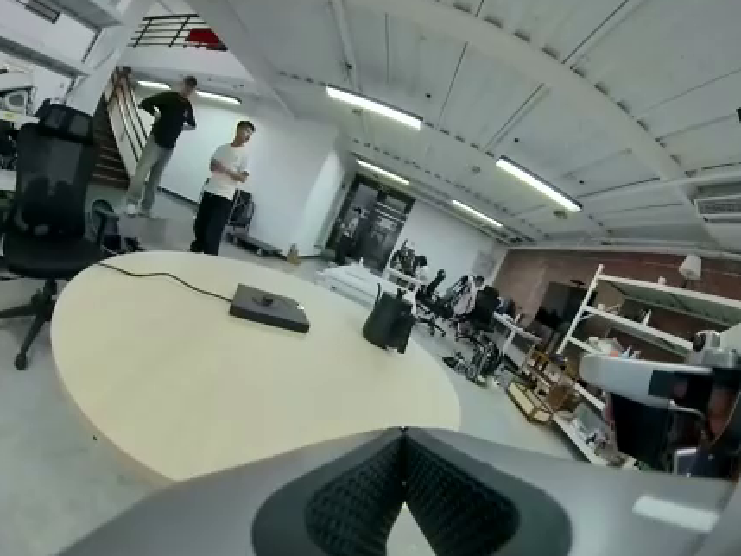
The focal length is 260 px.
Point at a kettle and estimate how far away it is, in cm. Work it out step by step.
Pixel: (389, 323)
Edge pixels: (369, 312), (411, 325)
Size in the image = √((411 − 369)² + (325 − 312)²) = 44 px
True size ≈ 13.1 cm
Distance = focal length × true size / size in the image = 260 × 13.1 / 44 = 77.4 cm
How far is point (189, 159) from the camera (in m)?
4.18
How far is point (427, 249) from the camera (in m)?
5.61
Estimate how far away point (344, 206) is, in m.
5.77
